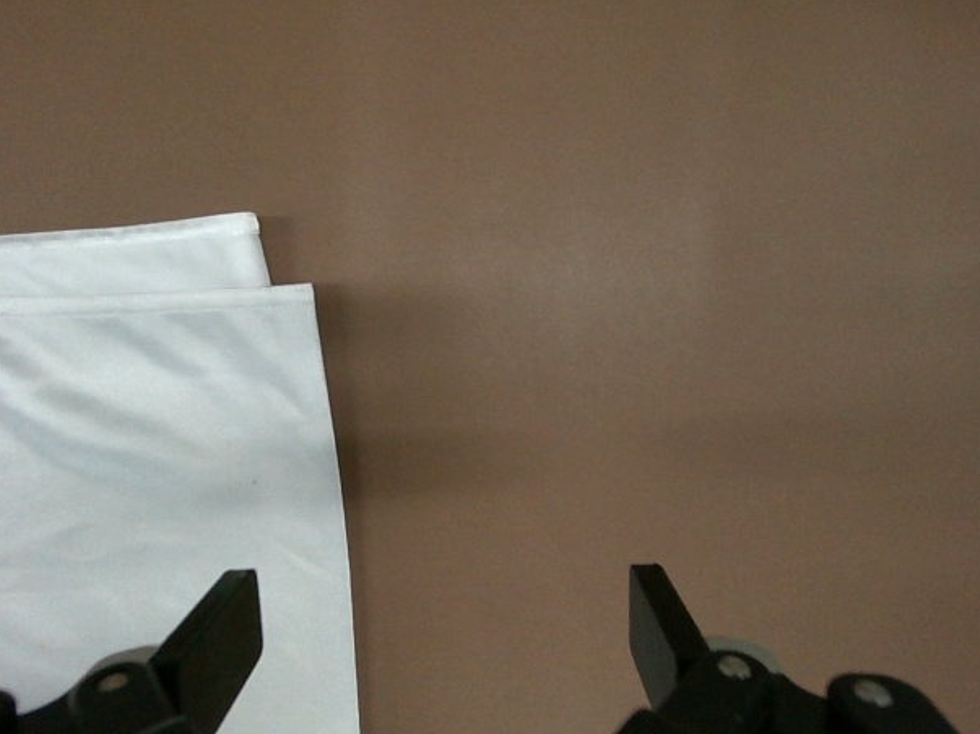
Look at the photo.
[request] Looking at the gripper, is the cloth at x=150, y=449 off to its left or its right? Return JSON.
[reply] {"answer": "left"}
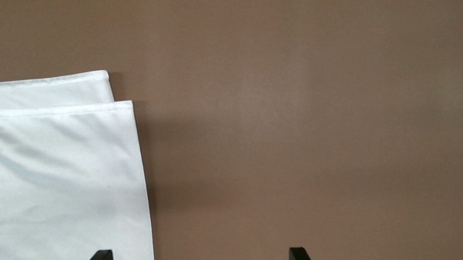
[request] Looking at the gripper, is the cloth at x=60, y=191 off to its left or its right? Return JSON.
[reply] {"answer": "left"}
